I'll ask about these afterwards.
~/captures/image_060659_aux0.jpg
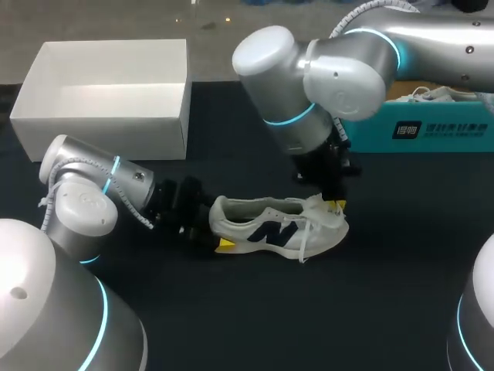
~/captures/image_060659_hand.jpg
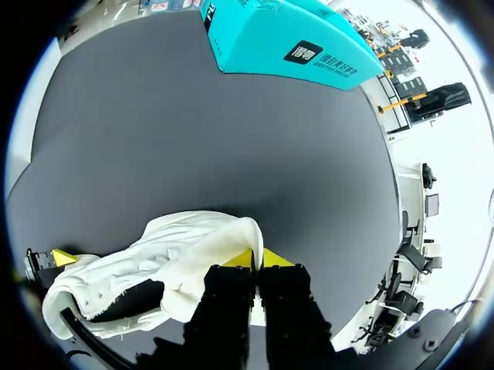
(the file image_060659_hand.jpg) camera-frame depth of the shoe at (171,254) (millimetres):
135
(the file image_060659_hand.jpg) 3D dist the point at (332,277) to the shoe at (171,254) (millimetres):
308
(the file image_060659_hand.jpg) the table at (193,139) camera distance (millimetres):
187
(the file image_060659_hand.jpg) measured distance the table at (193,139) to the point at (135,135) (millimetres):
79
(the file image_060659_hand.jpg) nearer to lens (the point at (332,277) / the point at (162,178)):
point at (162,178)
